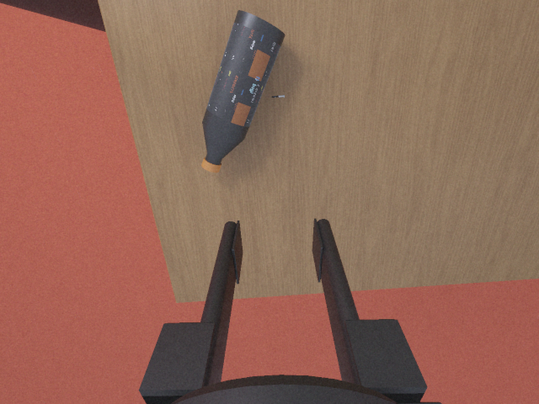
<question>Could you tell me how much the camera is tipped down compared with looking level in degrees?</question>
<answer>65</answer>
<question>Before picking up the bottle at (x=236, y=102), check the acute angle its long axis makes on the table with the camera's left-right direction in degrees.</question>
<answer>67</answer>
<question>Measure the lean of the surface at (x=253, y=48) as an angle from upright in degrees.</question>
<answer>86</answer>
